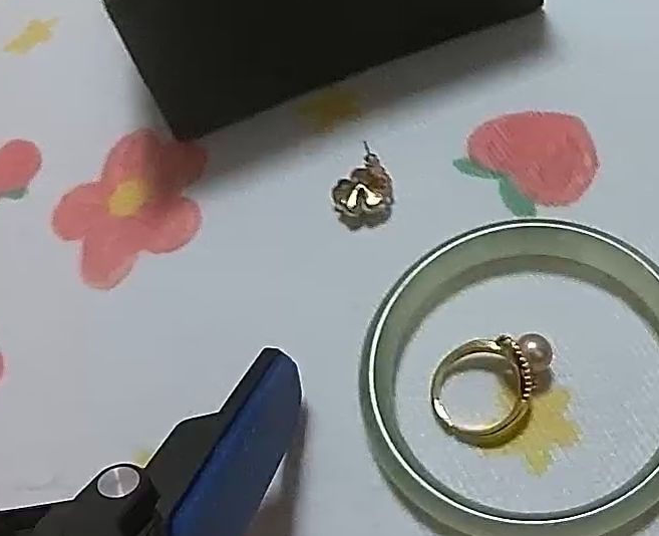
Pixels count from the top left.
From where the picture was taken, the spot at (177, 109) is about 17.5 cm away.
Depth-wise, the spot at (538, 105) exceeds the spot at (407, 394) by 3.2 cm.
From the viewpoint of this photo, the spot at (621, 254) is 12.4 cm away.
